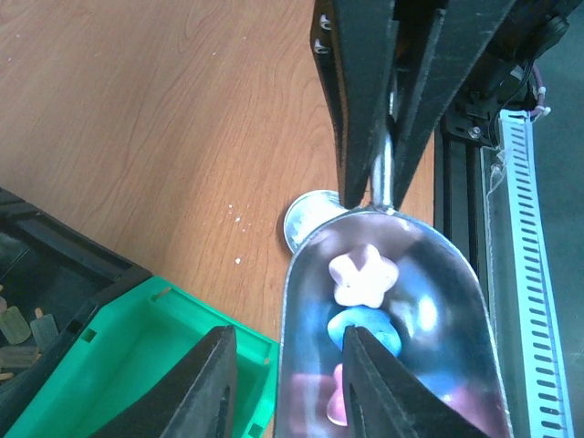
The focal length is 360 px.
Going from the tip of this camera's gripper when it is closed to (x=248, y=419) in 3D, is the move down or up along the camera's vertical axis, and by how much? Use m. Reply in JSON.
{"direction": "down", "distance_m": 0.083}

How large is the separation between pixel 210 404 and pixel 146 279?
215 mm

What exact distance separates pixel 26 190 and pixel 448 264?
0.356 metres

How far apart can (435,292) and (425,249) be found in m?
0.015

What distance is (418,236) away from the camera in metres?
0.117

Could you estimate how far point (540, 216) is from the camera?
400 millimetres

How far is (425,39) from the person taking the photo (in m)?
0.104

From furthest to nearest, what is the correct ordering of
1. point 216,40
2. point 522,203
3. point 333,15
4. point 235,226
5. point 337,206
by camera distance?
point 216,40, point 522,203, point 337,206, point 235,226, point 333,15

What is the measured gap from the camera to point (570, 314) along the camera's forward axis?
14.00 inches

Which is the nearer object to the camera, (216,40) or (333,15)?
(333,15)

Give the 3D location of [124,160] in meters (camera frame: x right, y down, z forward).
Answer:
(-0.160, -0.059, 0.347)

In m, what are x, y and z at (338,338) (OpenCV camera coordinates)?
(0.017, 0.040, 0.120)

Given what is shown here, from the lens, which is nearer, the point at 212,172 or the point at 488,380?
the point at 488,380

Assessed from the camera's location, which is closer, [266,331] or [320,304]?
[320,304]

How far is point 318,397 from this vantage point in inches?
4.27

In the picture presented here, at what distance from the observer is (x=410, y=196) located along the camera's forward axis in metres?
0.383

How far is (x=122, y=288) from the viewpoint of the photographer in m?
0.242

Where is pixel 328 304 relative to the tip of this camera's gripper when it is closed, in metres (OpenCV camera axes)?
(0.013, -0.005, 0.029)

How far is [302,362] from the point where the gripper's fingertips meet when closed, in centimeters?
1.8

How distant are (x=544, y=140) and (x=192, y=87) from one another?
0.441 m

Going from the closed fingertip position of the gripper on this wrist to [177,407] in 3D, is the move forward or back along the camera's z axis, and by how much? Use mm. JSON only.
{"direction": "back", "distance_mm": 40}

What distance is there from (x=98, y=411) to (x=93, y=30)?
40.1 centimetres

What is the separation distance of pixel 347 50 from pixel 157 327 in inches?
10.16

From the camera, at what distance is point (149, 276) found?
271 millimetres

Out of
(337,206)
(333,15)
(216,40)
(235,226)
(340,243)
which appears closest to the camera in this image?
(333,15)

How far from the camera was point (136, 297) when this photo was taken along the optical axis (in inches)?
9.56

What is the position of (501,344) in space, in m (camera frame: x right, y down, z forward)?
(0.199, 0.115, 0.330)
